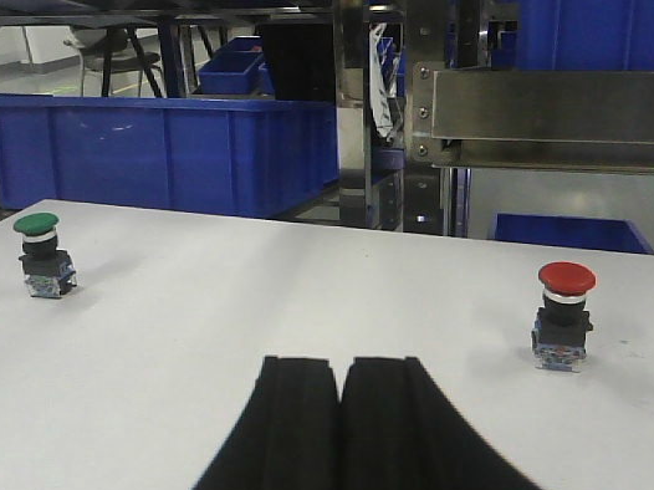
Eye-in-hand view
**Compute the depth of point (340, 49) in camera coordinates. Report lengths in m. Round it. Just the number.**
0.76

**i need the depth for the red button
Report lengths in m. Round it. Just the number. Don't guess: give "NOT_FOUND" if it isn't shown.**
0.43

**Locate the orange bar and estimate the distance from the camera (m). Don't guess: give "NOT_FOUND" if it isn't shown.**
NOT_FOUND

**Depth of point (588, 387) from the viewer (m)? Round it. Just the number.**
0.42

